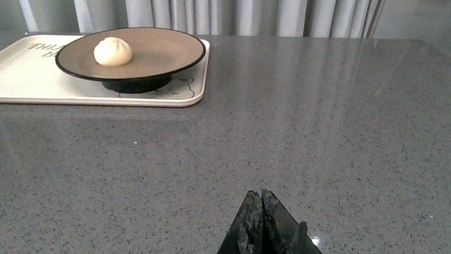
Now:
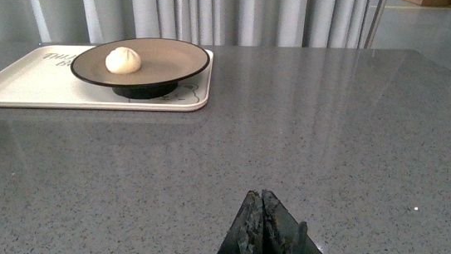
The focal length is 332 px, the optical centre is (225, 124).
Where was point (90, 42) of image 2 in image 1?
[79, 32]
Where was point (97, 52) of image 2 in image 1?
[85, 42]
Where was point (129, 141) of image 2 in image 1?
[118, 140]
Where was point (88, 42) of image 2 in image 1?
[77, 32]
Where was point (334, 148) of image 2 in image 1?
[340, 148]
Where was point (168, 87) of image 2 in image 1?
[161, 80]
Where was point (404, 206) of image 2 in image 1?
[419, 214]
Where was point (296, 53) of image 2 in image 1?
[297, 43]
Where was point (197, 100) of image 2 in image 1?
[192, 94]
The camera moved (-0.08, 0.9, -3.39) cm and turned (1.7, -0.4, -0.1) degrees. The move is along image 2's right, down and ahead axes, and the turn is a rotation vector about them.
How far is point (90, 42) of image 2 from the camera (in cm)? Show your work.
In image 1: (79, 32)
Lens distortion: small
With the camera's turn undone = (79, 32) rotated by (-1.7, 0.4, 0.1) degrees = (83, 43)
Parallax in x = 83 - 90 = -7 px, too small to triangulate
Depth by eye ~ 81.1 cm
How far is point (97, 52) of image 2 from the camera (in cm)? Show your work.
In image 1: (85, 42)
Lens distortion: small
With the camera's turn undone = (85, 42) rotated by (-1.7, 0.4, 0.1) degrees = (89, 52)
Parallax in x = 89 - 97 = -8 px, too small to triangulate
Depth by eye ~ 59.5 cm
